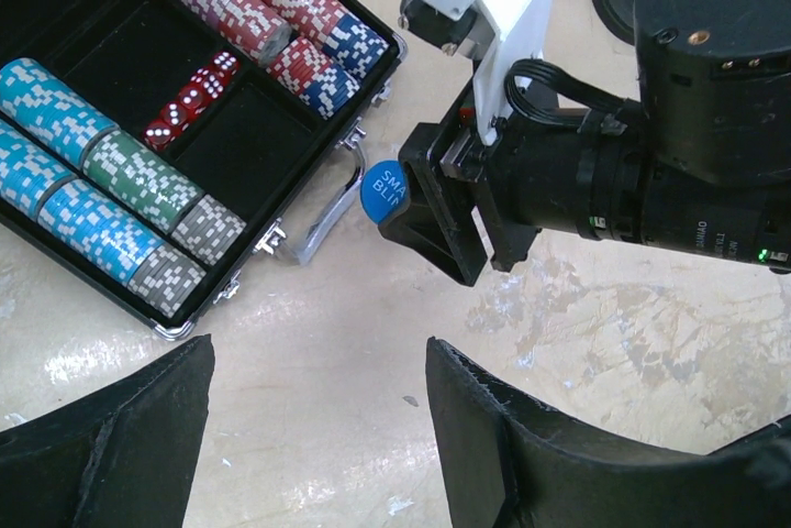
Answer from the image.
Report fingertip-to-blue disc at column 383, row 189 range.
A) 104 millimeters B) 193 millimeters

B

